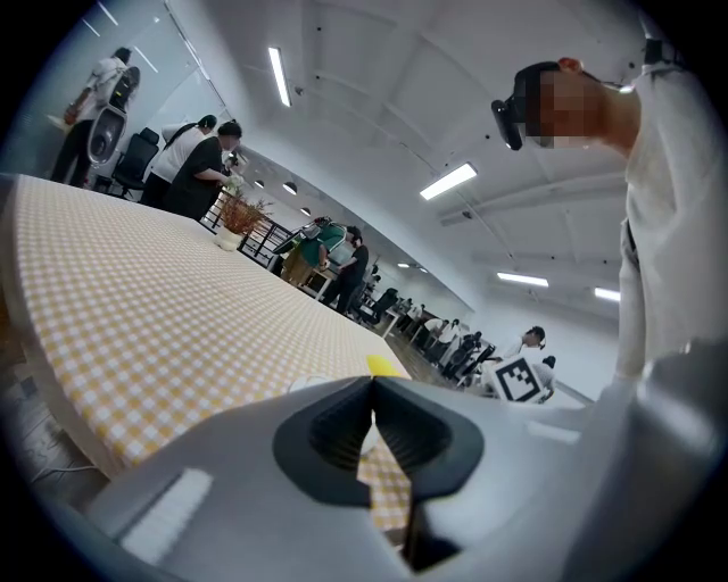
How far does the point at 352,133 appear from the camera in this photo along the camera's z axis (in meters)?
2.94

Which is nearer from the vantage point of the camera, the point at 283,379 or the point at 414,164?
the point at 283,379

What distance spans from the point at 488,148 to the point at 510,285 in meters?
3.84

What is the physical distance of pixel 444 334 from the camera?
4598 millimetres

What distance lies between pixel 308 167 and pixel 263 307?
3900 mm

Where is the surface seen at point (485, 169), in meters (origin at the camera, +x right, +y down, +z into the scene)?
(1.896, -1.928, 2.092)

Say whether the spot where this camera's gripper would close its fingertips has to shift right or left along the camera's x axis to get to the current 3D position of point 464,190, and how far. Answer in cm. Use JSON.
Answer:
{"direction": "right", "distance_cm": 185.7}

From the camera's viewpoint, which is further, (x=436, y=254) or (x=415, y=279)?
(x=415, y=279)

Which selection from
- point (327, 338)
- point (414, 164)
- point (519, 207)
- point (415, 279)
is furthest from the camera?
point (415, 279)

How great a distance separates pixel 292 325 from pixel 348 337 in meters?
0.25

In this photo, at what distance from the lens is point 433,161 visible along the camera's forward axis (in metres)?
2.61

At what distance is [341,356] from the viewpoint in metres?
0.45

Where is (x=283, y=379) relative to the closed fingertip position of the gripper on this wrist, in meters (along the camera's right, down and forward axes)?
(-0.139, 0.088, 0.129)

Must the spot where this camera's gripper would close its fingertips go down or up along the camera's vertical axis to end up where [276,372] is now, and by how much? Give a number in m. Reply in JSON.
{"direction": "down", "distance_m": 0.079}

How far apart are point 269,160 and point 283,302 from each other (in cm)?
417.2

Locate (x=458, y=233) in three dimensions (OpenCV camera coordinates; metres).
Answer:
(2.340, -1.435, 3.938)

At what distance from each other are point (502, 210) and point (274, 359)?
142.81 inches

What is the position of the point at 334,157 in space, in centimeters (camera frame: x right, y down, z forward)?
(-68.7, -289.2, 316.3)

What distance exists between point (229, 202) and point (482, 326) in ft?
18.34

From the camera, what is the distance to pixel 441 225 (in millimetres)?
3962

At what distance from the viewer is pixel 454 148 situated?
210.7 centimetres

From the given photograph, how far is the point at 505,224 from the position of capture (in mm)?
2662

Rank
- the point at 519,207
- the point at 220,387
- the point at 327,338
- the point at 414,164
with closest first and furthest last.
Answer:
1. the point at 220,387
2. the point at 327,338
3. the point at 519,207
4. the point at 414,164

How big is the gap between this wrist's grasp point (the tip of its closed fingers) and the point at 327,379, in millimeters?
250

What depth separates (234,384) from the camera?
16.9cm

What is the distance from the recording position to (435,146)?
228.7 cm

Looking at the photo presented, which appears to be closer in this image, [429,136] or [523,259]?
[429,136]
